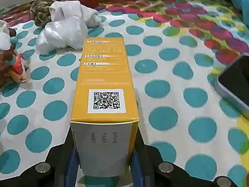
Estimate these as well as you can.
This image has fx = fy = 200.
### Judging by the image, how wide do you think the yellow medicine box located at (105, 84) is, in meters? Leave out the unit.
0.029

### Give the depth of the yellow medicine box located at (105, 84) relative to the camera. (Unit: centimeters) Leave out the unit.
10.1

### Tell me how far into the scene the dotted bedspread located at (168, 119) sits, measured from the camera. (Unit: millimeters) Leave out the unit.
155

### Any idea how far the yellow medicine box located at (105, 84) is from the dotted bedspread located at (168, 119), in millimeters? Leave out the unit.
81

